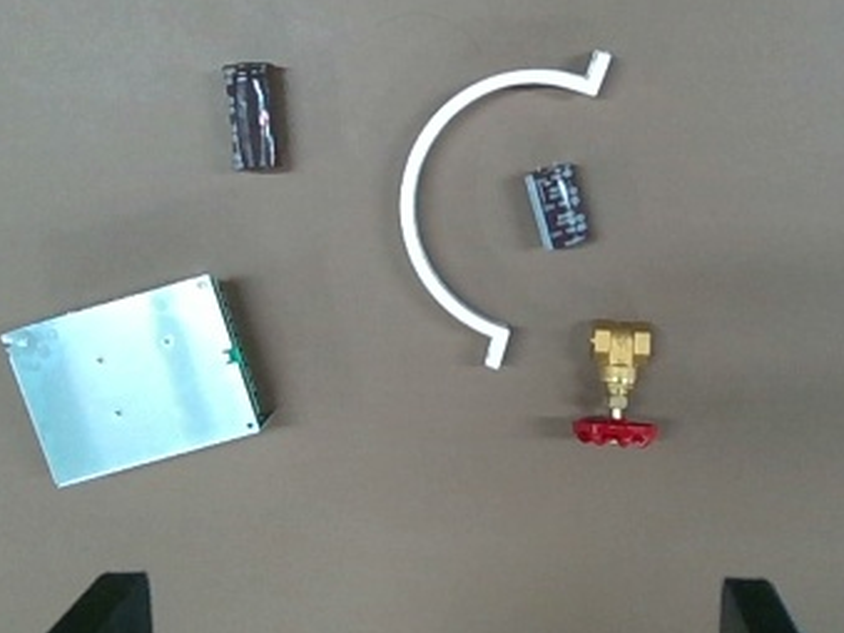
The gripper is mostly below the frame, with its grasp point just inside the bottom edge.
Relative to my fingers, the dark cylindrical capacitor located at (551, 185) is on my right.
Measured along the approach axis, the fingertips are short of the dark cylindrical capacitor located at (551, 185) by 40.9 cm.
